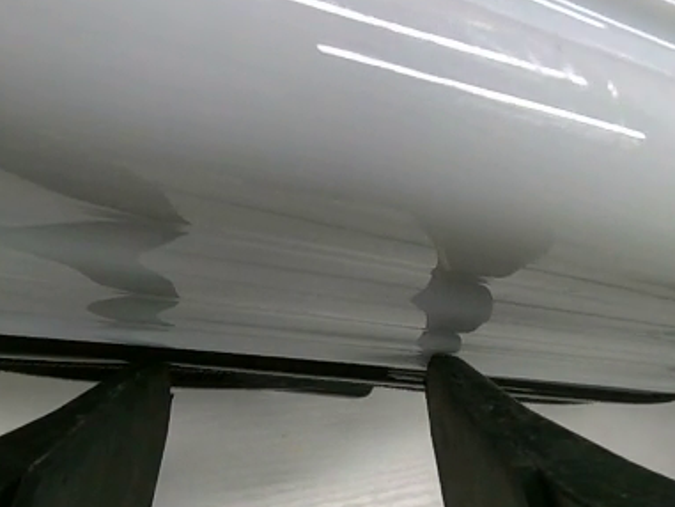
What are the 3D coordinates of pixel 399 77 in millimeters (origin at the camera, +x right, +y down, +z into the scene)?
(7, -21, 82)

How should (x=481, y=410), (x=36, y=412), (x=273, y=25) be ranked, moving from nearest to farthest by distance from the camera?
(x=273, y=25)
(x=481, y=410)
(x=36, y=412)

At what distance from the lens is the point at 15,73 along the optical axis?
69 mm

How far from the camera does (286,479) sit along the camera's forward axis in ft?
0.921

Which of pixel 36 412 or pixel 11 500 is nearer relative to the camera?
pixel 11 500

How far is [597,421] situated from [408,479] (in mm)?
115

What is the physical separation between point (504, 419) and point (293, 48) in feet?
0.206

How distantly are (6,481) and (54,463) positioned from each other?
1.0 cm

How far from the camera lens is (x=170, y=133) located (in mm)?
77

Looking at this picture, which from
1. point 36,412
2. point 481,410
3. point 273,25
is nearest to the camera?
point 273,25

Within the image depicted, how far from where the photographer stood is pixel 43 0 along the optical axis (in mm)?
67

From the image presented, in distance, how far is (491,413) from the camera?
10.7 centimetres

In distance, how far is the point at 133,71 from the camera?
0.072 m

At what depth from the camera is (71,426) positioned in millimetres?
100

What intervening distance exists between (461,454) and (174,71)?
0.268ft

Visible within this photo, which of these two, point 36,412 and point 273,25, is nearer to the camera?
point 273,25

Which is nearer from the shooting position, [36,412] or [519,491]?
[519,491]

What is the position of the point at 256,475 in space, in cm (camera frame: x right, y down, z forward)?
(-3.4, 9.1, 27.5)

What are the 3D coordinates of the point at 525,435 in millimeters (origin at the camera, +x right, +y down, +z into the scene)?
(26, 26, 97)

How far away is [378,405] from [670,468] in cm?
18.0

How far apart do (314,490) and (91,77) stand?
24.4 centimetres

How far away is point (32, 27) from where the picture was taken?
0.068 meters

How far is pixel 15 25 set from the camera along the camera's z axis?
0.221 feet
